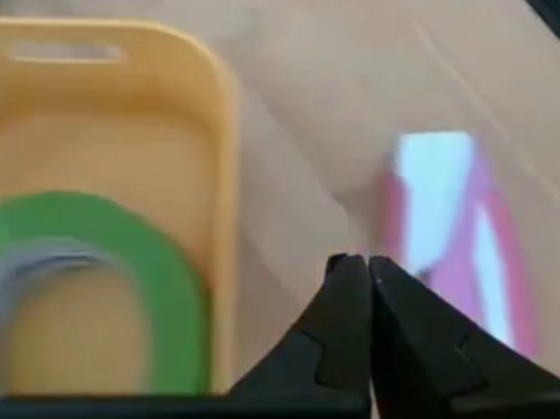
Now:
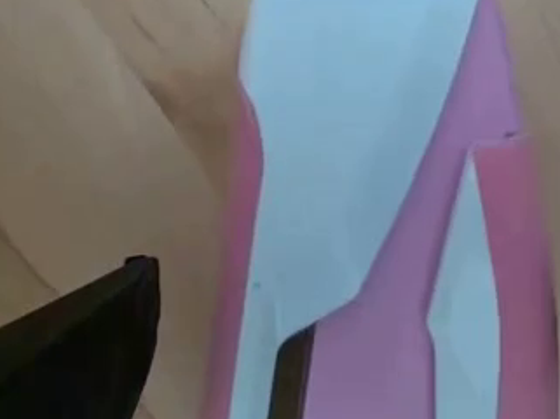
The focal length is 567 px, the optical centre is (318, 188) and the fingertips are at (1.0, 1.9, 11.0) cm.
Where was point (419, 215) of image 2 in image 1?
[461, 224]
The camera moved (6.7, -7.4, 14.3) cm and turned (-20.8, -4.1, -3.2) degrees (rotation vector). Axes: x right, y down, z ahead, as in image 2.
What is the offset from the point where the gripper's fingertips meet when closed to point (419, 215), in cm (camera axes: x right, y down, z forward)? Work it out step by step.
Match in image 1: (461, 224)
Lens distortion: small
Without the rotation = (461, 224) rotated by (20.8, 4.1, 3.2) degrees = (516, 21)
Disparity in y = 21 - 215 = -194 px
Pixels from centre = 21 - 188 = -167 px
Depth = (focal length · move down - pixels from centre · move ahead) / disparity = (567 · (-7.4) - (-167) · 14.3) / (-194) = (-4195.8 - (-2388.1)) / (-194) = -1807.7 / (-194) = 9.3 cm
Right of the camera = (x - centre x) · depth / focal length = (419 - 318) · 9.3 / 567 = 1.7 cm
Down from the camera = (y - centre y) · depth / focal length = (215 - 188) · 9.3 / 567 = 0.4 cm
From the fingertips = (right, down, depth) - fingertips = (1.7, 0.4, 9.3) - (1.0, 1.9, 11.0) = (0.7, -1.5, -1.7) cm
Between the fingers? no
